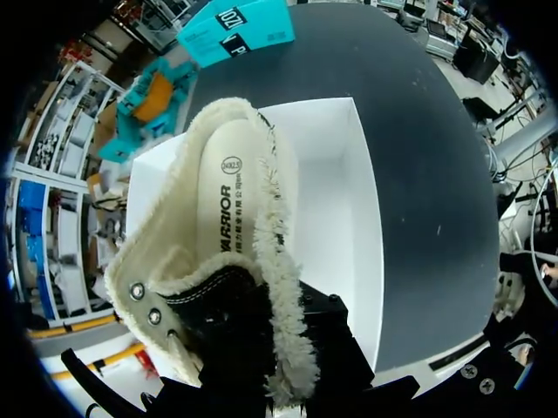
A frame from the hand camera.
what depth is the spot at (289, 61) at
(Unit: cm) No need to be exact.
Roughly 32 cm from the viewpoint.
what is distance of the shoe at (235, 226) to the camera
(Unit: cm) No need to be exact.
Estimated at 12 cm.
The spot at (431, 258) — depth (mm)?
Close to 222 mm.
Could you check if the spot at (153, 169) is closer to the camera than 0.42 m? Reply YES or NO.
YES
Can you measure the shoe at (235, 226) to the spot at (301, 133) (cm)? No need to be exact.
Best guess: 13 cm.
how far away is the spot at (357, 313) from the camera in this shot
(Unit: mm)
About 203 mm from the camera.
